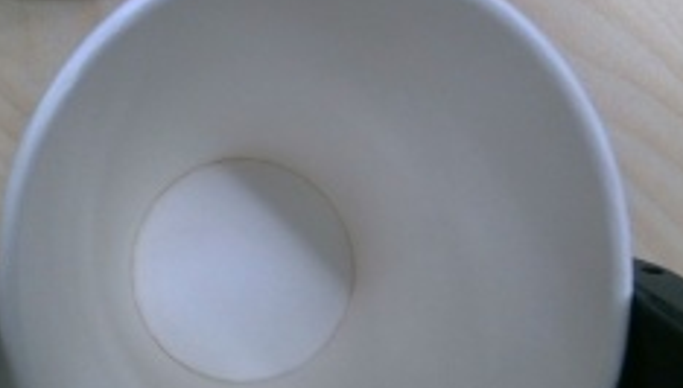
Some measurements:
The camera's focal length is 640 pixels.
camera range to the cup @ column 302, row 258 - 15 centimetres
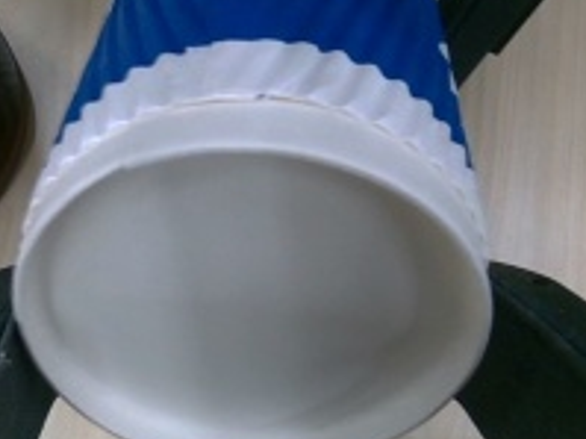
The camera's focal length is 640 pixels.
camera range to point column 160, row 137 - 6 centimetres
